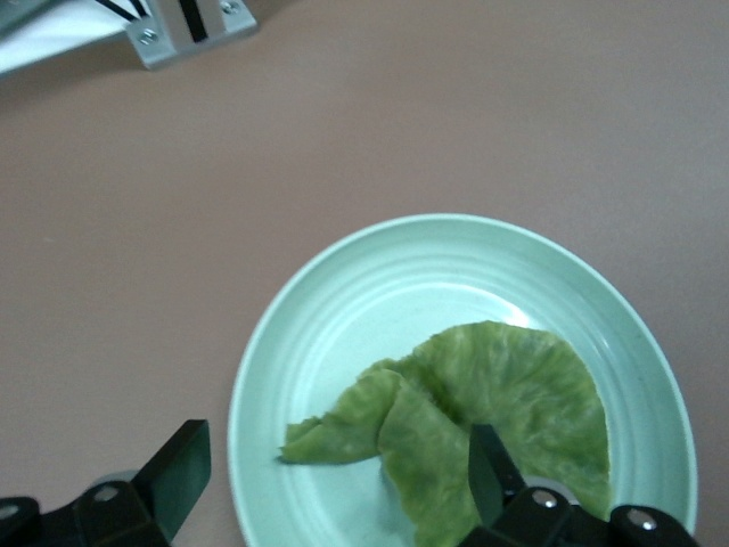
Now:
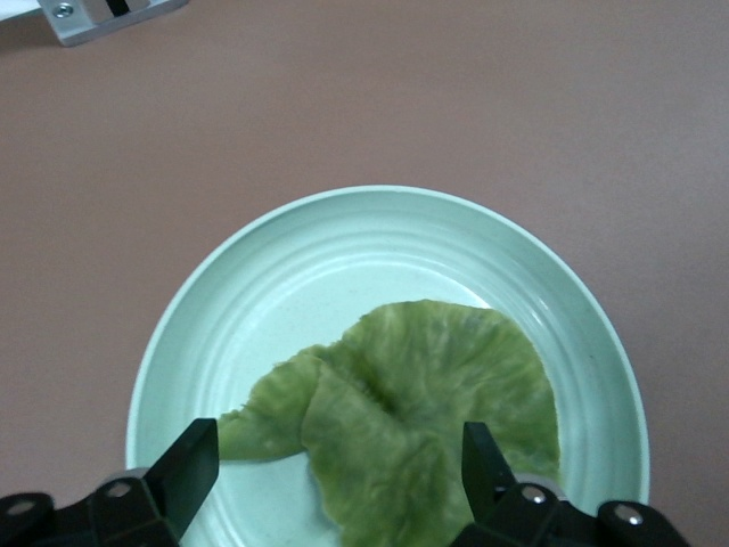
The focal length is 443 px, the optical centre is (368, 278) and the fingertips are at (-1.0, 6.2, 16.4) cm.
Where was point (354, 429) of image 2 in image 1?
[428, 438]
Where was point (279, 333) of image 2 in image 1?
[353, 346]
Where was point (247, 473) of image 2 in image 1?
[327, 474]
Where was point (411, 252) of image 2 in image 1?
[472, 275]
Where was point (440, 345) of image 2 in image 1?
[500, 363]
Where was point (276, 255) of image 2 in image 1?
[350, 275]
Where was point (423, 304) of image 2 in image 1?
[486, 325]
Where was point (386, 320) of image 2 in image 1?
[457, 341]
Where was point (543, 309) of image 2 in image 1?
[595, 333]
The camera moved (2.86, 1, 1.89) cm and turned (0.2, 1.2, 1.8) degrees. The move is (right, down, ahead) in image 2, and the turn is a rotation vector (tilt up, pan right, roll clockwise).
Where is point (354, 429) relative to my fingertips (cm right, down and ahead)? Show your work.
In image 1: (428, 438)
Lens distortion: small
With the camera's turn undone = (428, 438) rotated by (-0.2, -1.2, -1.8) degrees = (424, 437)
Shift in x = 424 − 354 = 70 px
Pixels from centre = 424 − 368 = 56 px
Depth = (focal length × move right − pixels from centre × move ahead) / shift = (443 × 2.86 − 56 × 1.89) / 70 = (1266.98 − 105.84) / 70 = 1161.14 / 70 = 16.6 cm
Right of the camera = (x − centre x) × depth / focal length = (354 − 368) × 16.6 / 443 = -0.5 cm
Down from the camera = (y − centre y) × depth / focal length = (429 − 278) × 16.6 / 443 = 5.7 cm
Offset = (right, down, depth) − fingertips = (-0.5, 5.7, 16.6) − (-1.0, 6.2, 16.4) = (0.5, -0.5, 0.2) cm
Would the fingertips close on that exact spot? yes
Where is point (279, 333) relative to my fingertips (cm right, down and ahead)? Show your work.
In image 1: (353, 346)
Lens distortion: small
With the camera's turn undone = (353, 346) rotated by (-0.2, -1.2, -1.8) degrees = (346, 348)
Shift in x = 346 − 279 = 67 px
Pixels from centre = 346 − 368 = -22 px
Depth = (focal length × move right − pixels from centre × move ahead) / shift = (443 × 2.86 − (-22) × 1.89) / 67 = (1266.98 − (-41.58)) / 67 = 1308.56 / 67 = 19.5 cm
Right of the camera = (x − centre x) × depth / focal length = (279 − 368) × 19.5 / 443 = -3.9 cm
Down from the camera = (y − centre y) × depth / focal length = (333 − 278) × 19.5 / 443 = 2.4 cm
Offset = (right, down, depth) − fingertips = (-3.9, 2.4, 19.5) − (-1.0, 6.2, 16.4) = (-2.9, -3.8, 3.1) cm
Would the fingertips close on that exact spot? no
